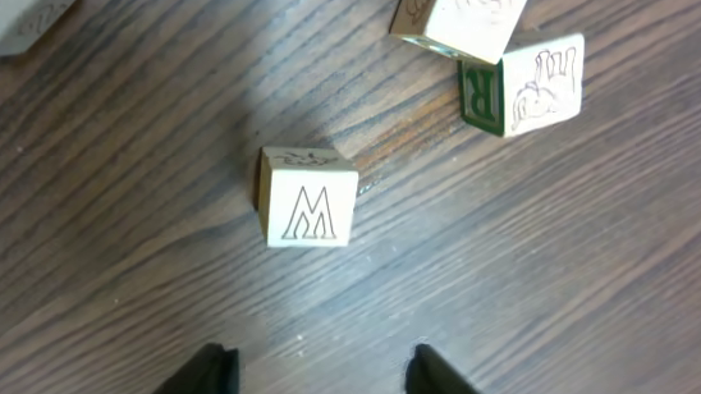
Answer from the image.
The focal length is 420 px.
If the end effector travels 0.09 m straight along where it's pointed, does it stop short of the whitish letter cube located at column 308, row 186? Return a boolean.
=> False
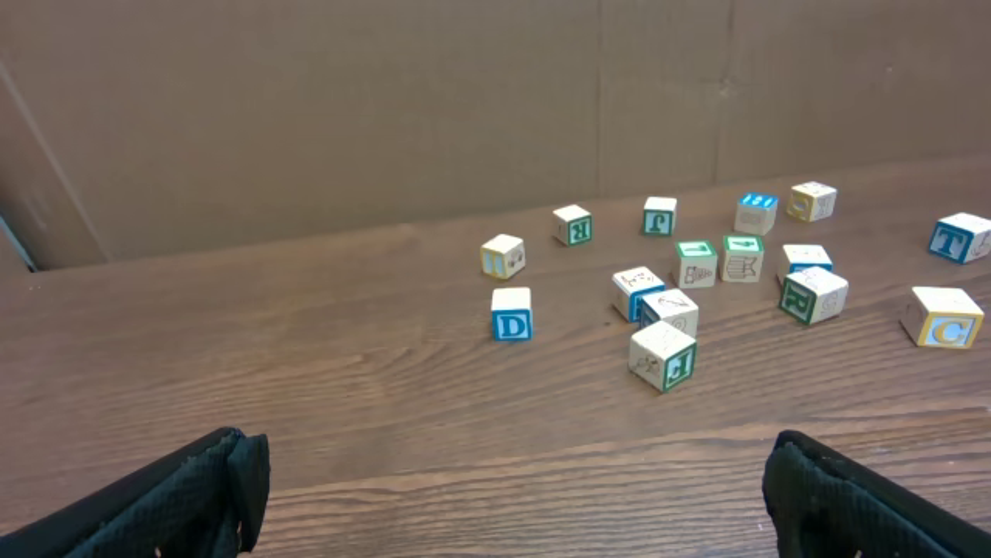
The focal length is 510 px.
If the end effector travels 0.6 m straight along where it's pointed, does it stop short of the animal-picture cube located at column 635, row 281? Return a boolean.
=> False
